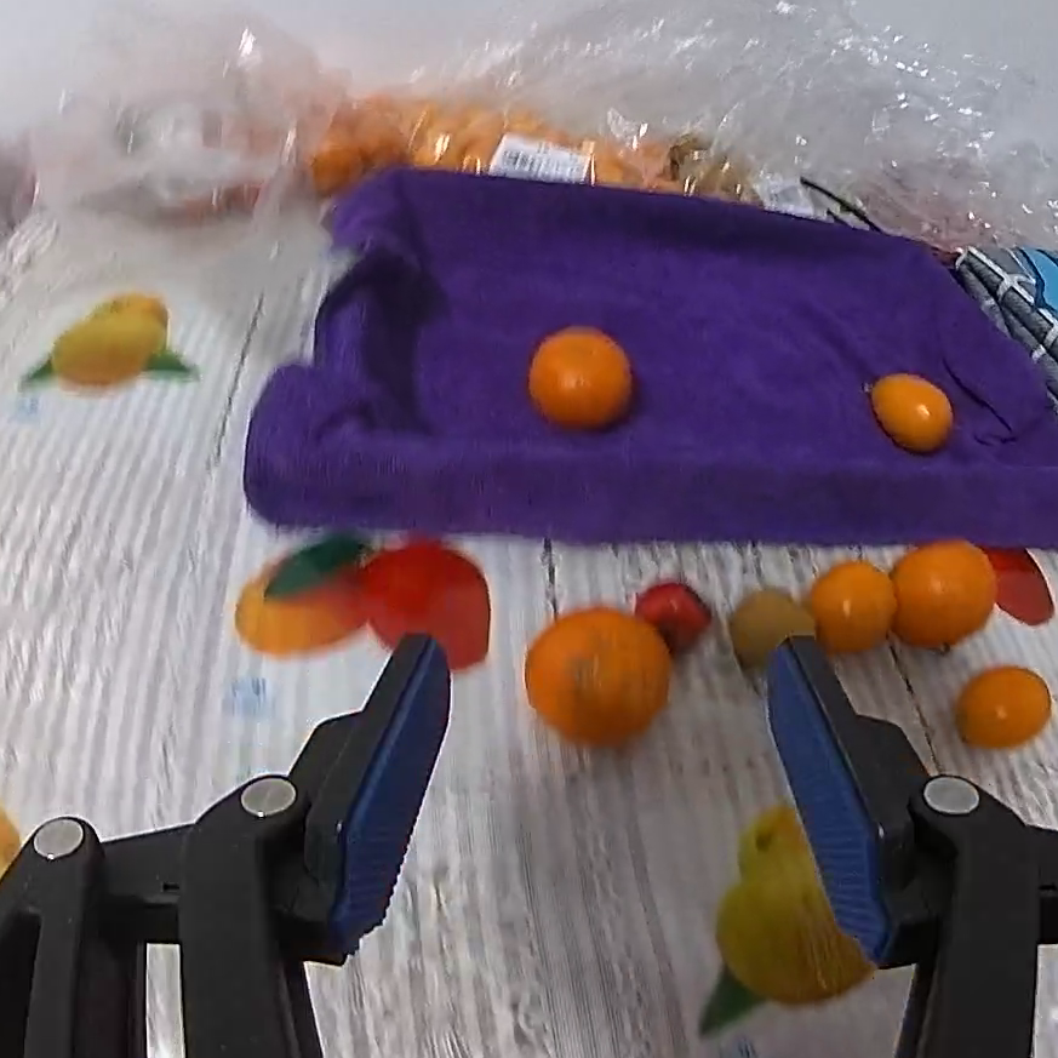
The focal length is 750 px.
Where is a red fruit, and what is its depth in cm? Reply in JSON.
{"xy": [670, 608], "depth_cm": 22.9}
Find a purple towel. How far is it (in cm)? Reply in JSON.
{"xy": [758, 325], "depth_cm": 37.8}
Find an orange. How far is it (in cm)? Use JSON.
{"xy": [947, 582], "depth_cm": 23.8}
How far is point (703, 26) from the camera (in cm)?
44.3
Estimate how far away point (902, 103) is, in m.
0.487
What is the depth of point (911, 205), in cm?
47.6
